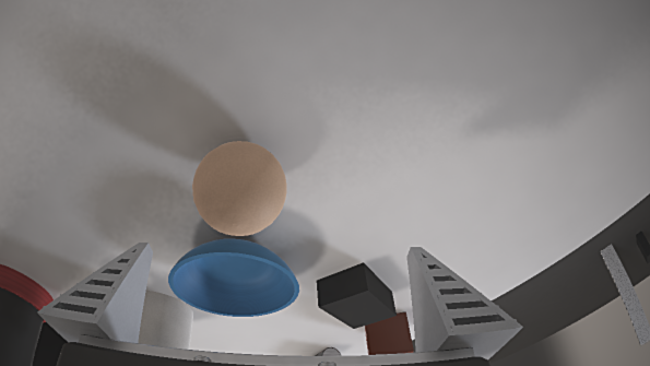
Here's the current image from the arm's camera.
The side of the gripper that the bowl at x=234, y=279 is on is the left.
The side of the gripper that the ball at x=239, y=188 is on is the left.
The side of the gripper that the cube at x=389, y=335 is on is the right.
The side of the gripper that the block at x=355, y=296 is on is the right.
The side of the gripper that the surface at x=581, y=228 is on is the right.
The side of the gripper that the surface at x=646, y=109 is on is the right.
